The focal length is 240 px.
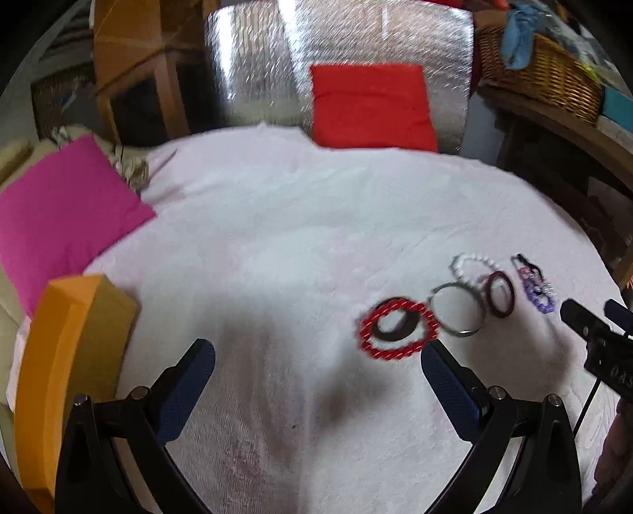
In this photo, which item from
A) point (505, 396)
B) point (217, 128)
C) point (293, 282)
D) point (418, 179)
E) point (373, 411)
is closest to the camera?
point (505, 396)

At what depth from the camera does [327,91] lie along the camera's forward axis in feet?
2.119

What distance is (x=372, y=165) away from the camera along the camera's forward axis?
0.455 meters

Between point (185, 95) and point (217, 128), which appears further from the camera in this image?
point (217, 128)

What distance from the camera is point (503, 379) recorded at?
0.144 m

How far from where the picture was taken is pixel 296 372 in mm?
177

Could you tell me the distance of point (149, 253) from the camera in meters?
0.309

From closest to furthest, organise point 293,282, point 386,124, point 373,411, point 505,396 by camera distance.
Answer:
point 505,396 → point 373,411 → point 293,282 → point 386,124

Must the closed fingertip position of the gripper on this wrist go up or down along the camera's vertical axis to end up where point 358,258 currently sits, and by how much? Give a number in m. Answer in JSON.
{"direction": "up", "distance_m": 0.048}

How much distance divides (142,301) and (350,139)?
65.1cm

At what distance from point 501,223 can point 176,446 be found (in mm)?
487

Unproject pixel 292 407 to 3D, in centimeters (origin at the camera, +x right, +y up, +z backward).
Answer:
(-1.6, -9.9, -15.7)

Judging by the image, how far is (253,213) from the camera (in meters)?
0.351

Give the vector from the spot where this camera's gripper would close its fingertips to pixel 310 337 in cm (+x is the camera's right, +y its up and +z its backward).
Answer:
(-0.4, -2.0, -6.9)

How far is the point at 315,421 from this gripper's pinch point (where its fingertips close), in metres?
0.073

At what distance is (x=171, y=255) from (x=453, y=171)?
0.565 m

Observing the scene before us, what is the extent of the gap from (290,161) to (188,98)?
1.963 feet

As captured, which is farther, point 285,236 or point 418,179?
point 418,179

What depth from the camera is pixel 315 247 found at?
10.90 inches

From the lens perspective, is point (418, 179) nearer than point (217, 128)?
Yes

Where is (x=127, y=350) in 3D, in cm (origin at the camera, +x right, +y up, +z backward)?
(-19.9, -8.4, -19.0)

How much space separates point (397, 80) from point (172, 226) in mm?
811

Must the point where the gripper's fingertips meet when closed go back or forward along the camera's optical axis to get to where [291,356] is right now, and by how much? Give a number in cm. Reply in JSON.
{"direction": "forward", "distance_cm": 5.8}

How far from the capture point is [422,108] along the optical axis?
609 millimetres

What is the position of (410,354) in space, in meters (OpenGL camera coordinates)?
(0.077, -0.066, -0.176)

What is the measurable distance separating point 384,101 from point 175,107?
27.69 inches

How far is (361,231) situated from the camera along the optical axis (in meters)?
0.291
